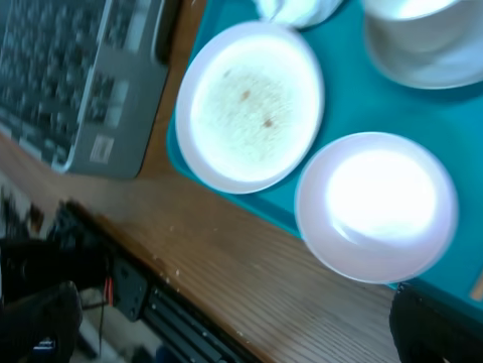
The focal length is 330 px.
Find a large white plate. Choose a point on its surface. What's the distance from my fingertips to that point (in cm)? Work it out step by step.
Where the fingertips would meet: pixel (232, 300), depth ≈ 9.5 cm
Large white plate: pixel (264, 41), depth ≈ 35.6 cm
Forward = object depth − fingertip depth = 35.6 − 9.5 = 26.1 cm
Right of the fingertips ≈ 3.4 cm
Down from the fingertips ≈ -18.6 cm
Distance = √(forward² + right² + down²) = √(26.1² + 3.4² + (-18.6)²) = 32.2 cm
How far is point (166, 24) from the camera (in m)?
0.429
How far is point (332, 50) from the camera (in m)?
0.327
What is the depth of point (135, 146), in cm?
45.5
